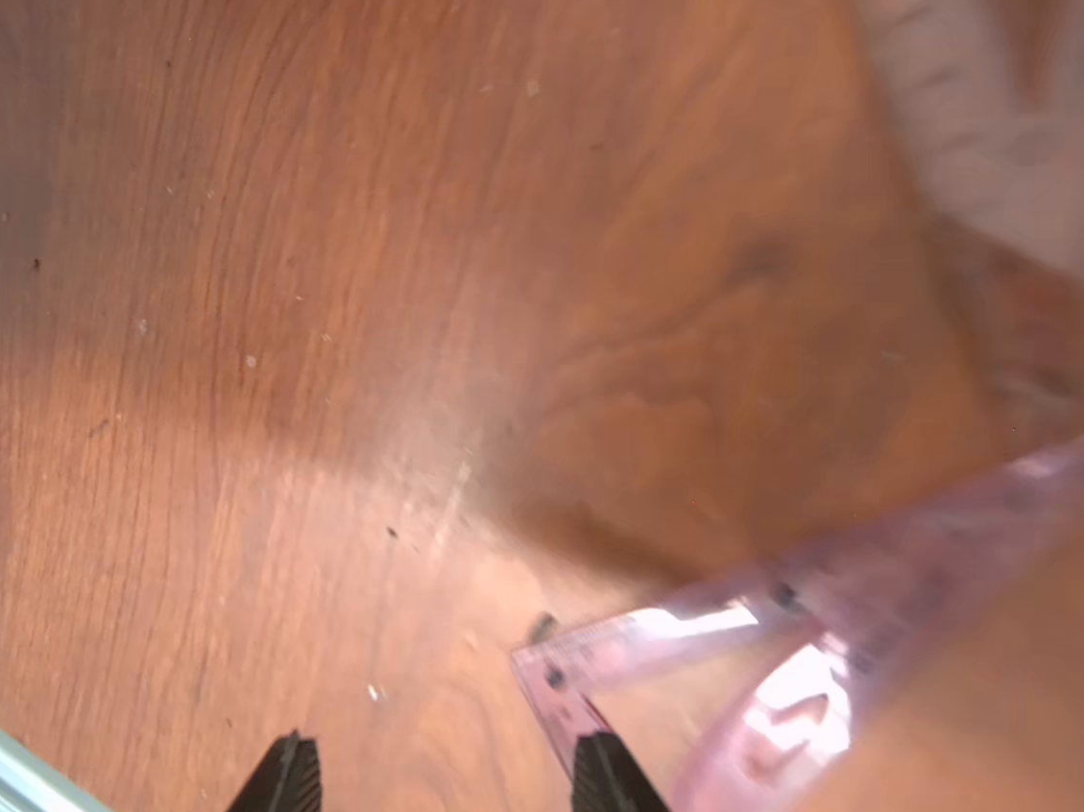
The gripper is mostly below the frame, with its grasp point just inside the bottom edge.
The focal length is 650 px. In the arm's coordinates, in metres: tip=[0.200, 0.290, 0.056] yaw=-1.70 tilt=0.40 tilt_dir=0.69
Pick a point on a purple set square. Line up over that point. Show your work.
Purple set square: pixel (806, 640)
Where the gripper would land: (531, 613)
Gap right in the picture ≈ 0.054 m
Gap up in the picture ≈ 0.003 m
Picture right, in the arm's axes = (cos(yaw), sin(yaw)) = (cos(-1.70), sin(-1.70)) = (-0.129, -0.992)
Picture up, in the arm's axes = (-sin(yaw), cos(yaw)) = (0.992, -0.129)
Move = gap right · picture right + gap up · picture up = 0.054 · (-0.129, -0.992) + 0.003 · (0.992, -0.129) = (-0.004, -0.054) m
Goal = tip + move = (0.200, 0.290) + (-0.004, -0.054) = (0.196, 0.236) m
Length of the move = √((-0.004)² + (-0.054)²) = 0.054 m
Lined up already (within 0.02 m)? 0.054 ≥ 0.02, so no
